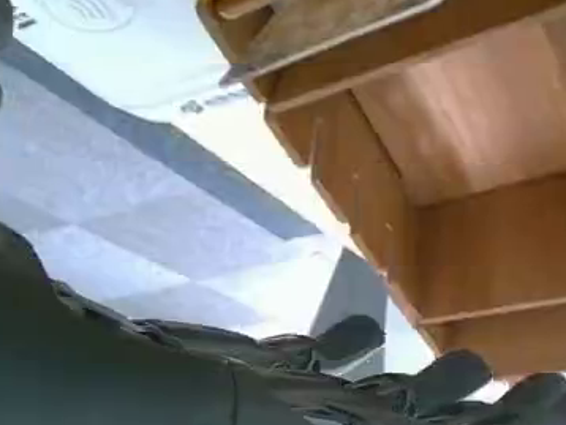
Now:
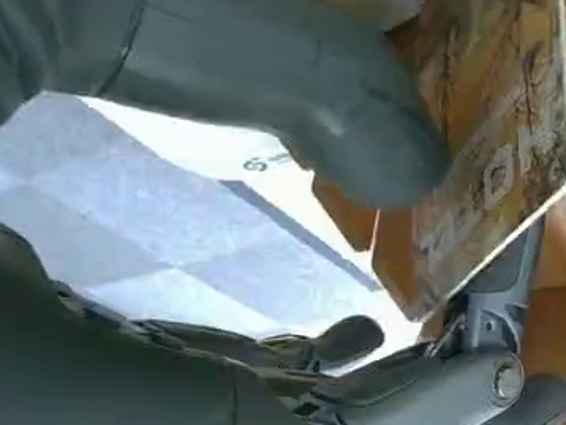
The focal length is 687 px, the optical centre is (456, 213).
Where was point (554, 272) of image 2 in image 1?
[452, 187]
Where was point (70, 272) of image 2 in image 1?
out of view
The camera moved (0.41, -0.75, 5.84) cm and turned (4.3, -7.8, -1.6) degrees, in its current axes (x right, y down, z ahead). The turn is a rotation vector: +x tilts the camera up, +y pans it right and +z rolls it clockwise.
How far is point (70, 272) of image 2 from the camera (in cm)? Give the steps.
In image 1: out of view, so can't triangulate
Depth by eye ≈ 232.5 cm
